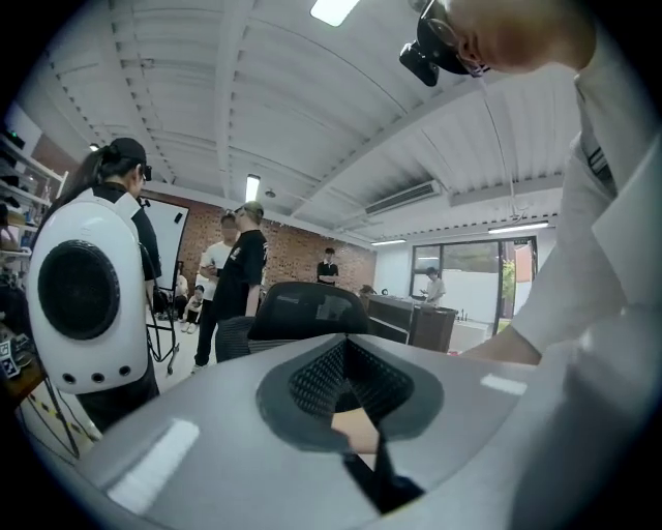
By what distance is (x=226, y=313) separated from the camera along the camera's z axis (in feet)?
2.81
